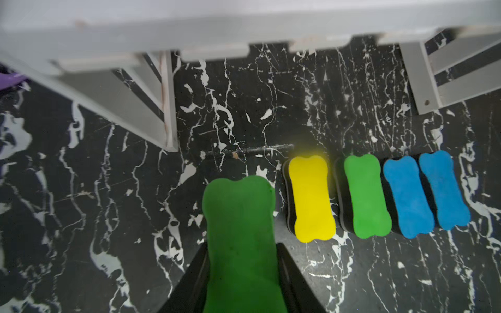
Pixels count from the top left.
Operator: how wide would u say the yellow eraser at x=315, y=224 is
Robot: 3.4 centimetres.
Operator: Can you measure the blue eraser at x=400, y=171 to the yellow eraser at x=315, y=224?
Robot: 10.1 centimetres.
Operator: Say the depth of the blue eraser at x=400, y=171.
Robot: 17.2 centimetres.
